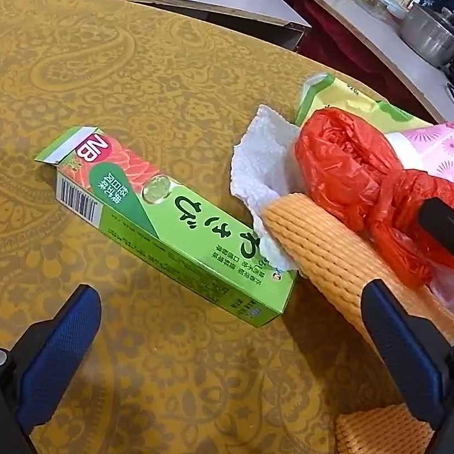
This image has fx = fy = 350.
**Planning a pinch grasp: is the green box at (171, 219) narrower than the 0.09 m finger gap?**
yes

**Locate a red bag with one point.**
(356, 182)

